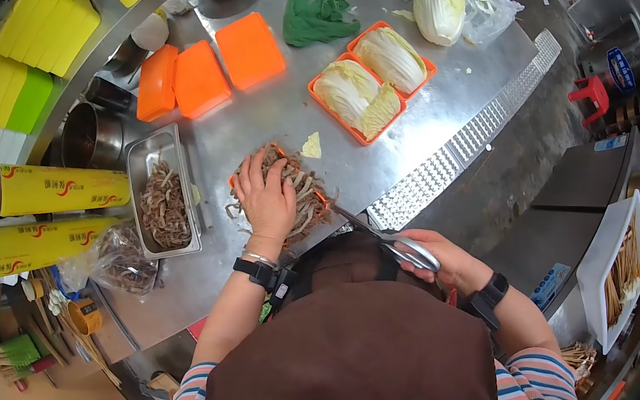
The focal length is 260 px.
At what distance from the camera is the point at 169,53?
0.433 m

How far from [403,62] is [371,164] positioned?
0.699ft

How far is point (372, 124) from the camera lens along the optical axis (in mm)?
448

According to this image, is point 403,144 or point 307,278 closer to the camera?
point 307,278

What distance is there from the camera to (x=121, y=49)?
0.431 metres

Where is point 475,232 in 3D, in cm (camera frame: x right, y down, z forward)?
(88.1, 20.1, 127.3)

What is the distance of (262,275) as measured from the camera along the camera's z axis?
38.8 cm

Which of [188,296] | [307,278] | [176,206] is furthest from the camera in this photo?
[188,296]

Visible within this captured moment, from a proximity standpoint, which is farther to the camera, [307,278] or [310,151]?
[310,151]

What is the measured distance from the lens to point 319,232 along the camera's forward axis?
50.1 cm

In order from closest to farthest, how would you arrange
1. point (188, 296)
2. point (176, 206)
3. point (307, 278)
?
point (307, 278) < point (176, 206) < point (188, 296)

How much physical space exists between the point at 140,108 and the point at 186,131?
0.133m

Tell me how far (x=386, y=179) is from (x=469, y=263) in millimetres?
233

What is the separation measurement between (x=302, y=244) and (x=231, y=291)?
18.3 centimetres

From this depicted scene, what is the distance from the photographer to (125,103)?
1.638 feet

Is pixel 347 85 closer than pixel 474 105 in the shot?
Yes

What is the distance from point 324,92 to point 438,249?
34.1 cm

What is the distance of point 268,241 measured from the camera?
41.7 cm

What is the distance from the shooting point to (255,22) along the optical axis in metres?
0.425

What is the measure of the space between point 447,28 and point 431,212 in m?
1.025

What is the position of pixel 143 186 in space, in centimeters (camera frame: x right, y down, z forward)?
(-39.8, -2.4, 48.5)

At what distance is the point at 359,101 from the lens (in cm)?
43.4

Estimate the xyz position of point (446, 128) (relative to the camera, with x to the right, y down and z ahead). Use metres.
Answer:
(0.277, -0.149, 0.498)
